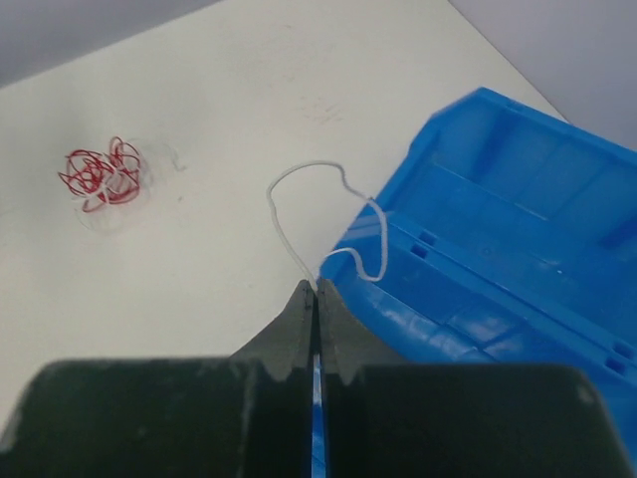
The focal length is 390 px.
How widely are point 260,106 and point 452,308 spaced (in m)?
0.331

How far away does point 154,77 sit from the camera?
51.2 centimetres

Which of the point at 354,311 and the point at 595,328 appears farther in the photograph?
the point at 354,311

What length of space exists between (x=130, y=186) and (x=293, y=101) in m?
0.217

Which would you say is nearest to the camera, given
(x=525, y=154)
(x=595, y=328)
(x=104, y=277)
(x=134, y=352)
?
(x=595, y=328)

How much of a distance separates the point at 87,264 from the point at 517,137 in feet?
1.440

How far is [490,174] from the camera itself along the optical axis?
1.248ft

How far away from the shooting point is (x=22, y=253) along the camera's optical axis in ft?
1.387

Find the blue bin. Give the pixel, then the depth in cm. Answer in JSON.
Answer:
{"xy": [519, 200], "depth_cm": 38.4}

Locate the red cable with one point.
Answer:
(100, 176)

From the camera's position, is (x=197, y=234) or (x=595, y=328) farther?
(x=197, y=234)

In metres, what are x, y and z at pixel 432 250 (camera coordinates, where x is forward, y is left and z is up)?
(0.269, -0.078, -0.004)

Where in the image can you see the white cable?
(384, 239)

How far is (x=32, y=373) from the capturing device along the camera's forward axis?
14.57 inches

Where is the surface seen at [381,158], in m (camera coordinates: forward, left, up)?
(0.431, -0.069, 0.095)

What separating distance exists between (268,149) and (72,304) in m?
0.264

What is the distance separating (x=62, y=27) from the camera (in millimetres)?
559

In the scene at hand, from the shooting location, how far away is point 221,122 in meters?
0.471

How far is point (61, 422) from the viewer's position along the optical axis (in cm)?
3.1

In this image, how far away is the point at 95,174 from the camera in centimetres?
45.3
